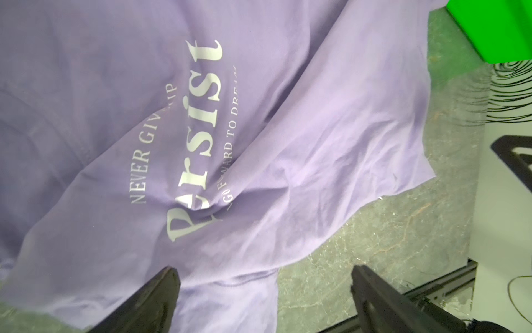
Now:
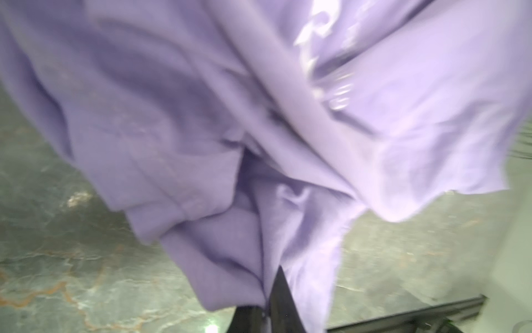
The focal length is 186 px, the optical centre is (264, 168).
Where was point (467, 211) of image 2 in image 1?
[411, 203]
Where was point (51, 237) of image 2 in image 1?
out of view
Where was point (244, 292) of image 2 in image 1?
moved
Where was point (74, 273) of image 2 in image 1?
out of view
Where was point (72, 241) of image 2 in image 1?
out of view
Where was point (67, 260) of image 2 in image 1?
out of view
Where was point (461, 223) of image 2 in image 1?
[408, 214]
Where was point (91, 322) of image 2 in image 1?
out of view
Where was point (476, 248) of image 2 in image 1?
[439, 226]
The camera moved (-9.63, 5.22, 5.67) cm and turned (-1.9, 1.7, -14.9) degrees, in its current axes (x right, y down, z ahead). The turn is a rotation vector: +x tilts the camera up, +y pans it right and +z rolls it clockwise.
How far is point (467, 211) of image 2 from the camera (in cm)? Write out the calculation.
In image 1: (411, 203)
Lens distortion: small
Corrected for the turn = (411, 203) rotated by (1.9, -1.7, 14.9) degrees = (388, 231)
Disparity in x = 388 − 467 = -79 px
Pixels from centre = 388 − 264 = 124 px
Depth = (focal length × move right − pixels from centre × move ahead) ÷ disparity = (186 × (-9.63) − 124 × 5.67) ÷ (-79) = (-1791.18 − 703.08) ÷ (-79) = -2494.26 ÷ (-79) = 31.6 cm
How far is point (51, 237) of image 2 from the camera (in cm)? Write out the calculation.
In image 1: out of view, so can't triangulate
Estimated depth ≈ 8.9 cm
